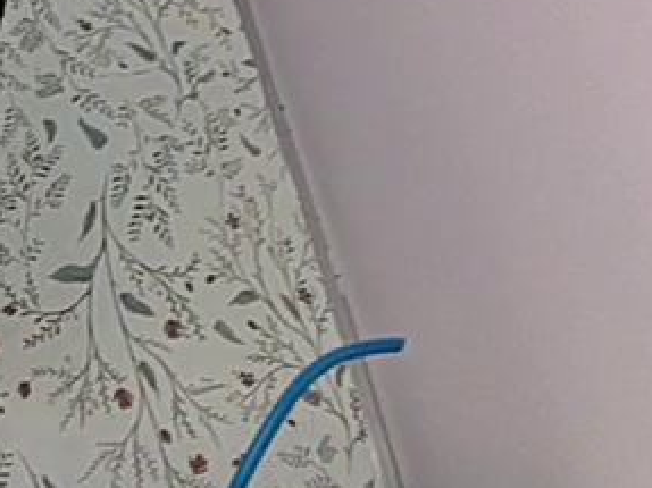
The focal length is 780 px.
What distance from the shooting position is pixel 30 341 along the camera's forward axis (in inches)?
19.73

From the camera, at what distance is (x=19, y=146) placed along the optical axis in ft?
1.822

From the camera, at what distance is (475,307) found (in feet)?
2.102

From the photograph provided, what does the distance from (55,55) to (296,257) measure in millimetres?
279

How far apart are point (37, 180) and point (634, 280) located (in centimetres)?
45.1

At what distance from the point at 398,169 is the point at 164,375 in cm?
28.2

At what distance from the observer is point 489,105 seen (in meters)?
0.629

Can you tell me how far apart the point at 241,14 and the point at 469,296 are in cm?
40.2

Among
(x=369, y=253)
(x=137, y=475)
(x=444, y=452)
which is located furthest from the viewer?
(x=369, y=253)

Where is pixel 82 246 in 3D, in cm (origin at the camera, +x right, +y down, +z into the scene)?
(-18.1, 0.4, 56.0)

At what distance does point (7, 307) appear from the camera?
1.640ft

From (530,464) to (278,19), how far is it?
20.37 inches

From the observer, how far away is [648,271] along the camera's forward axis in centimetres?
53.4

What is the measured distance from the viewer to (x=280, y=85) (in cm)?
80.6

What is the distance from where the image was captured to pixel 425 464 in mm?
674

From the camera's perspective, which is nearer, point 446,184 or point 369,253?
point 446,184

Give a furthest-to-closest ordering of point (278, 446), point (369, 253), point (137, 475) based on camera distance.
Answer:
point (369, 253) → point (278, 446) → point (137, 475)

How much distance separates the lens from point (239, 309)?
2.083 ft

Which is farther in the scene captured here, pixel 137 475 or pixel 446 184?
pixel 446 184

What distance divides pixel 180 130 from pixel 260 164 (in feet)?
0.290

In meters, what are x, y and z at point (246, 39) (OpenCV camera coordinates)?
(-0.082, -0.215, 0.793)

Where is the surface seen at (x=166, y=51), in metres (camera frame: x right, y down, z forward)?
(-0.150, -0.183, 0.709)

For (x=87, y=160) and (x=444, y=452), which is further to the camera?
(x=444, y=452)
